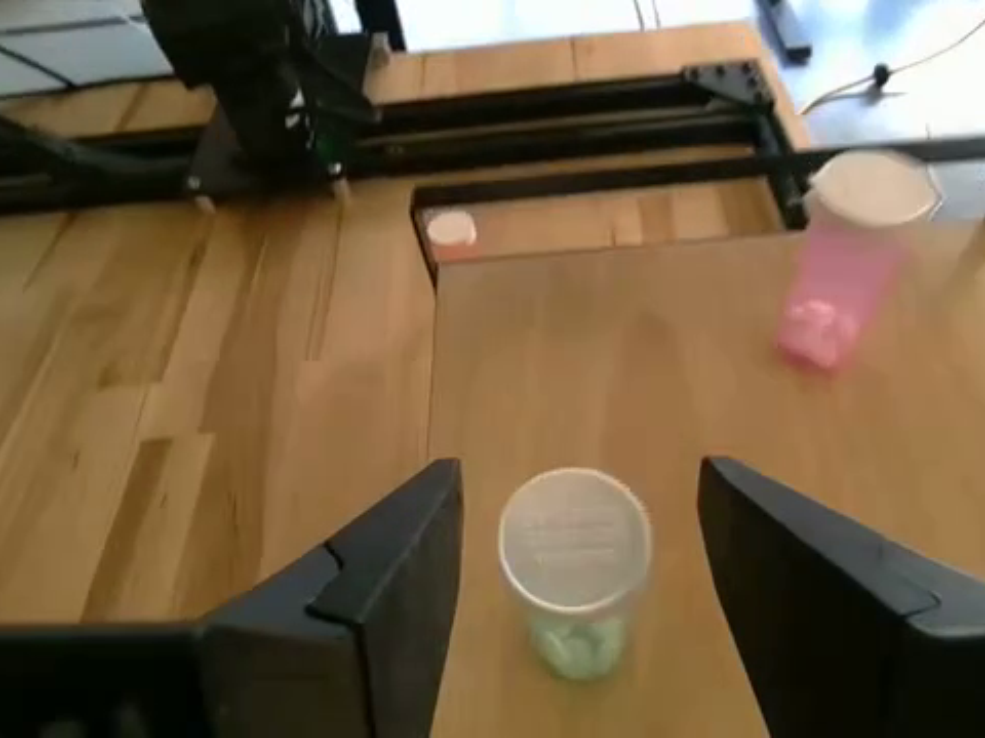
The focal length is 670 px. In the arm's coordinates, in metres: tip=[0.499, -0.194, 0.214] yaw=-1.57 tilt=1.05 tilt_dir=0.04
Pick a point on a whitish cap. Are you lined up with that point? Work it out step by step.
Whitish cap: at (873, 189)
Where the gripper would land if it went straight down: below the image
Error right in the image ~ 0.070 m
Error up in the image ~ 0.077 m
Image right, in the arm's axes = (cos(yaw), sin(yaw)) = (cos(-1.57), sin(-1.57)) = (0.001, -1.000)
Image up, in the arm's axes = (-sin(yaw), cos(yaw)) = (1.000, 0.001)
Move = error right * image right + error up * image up = 0.070 * (0.001, -1.000) + 0.077 * (1.000, 0.001) = (0.077, -0.070) m
Goal = tip + move = (0.499, -0.194) + (0.077, -0.070) = (0.576, -0.264) m
Distance to move = sqrt(0.077**2 + (-0.070)**2) = 0.104 m
Lined up (within 0.02 m)? 0.104 >= 0.02, so no
